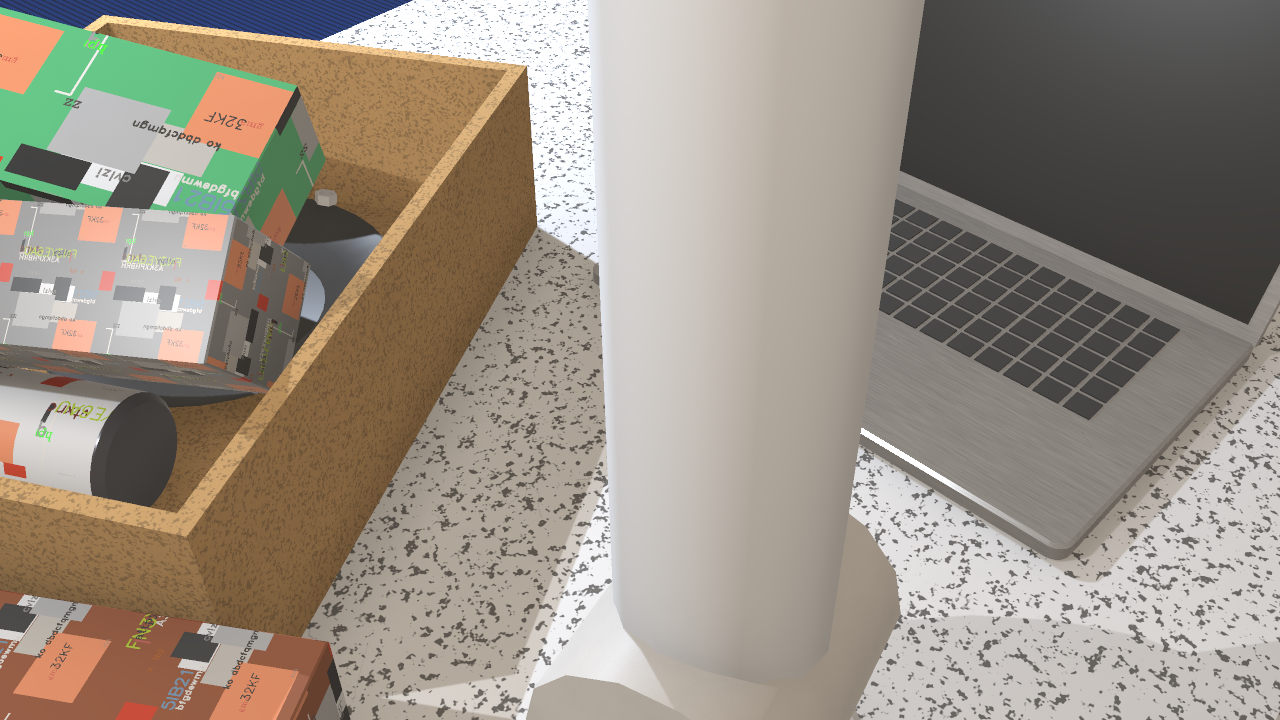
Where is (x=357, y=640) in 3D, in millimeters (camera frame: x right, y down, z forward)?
(-132, 131, 543)

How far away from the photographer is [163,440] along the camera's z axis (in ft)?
1.963

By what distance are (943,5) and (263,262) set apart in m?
0.494

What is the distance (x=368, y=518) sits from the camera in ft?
1.968

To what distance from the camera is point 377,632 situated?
1.794ft

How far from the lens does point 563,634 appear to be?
546mm

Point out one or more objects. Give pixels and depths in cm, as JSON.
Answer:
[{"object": "nut", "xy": [325, 197], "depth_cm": 77.9}]

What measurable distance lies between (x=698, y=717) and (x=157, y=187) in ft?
1.245

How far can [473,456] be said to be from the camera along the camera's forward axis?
63.6 centimetres

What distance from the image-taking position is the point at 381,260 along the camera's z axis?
56.9cm

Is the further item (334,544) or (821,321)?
(334,544)

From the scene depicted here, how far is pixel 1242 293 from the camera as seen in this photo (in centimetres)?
69.2

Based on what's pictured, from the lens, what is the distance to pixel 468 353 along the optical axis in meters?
0.703

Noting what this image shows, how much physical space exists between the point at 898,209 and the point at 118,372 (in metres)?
0.504

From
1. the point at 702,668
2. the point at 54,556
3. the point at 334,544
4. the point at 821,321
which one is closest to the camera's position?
the point at 821,321

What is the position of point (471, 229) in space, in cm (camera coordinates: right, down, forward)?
(-9.8, -7.6, 68.0)

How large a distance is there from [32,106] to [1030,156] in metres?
0.587
